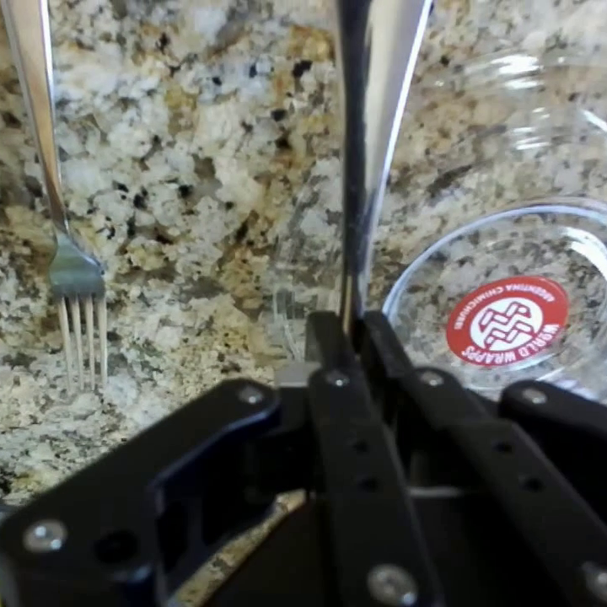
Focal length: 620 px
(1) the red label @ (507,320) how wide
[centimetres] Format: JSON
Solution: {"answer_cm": 5.3}
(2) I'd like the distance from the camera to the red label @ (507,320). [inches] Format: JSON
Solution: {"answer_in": 10.7}
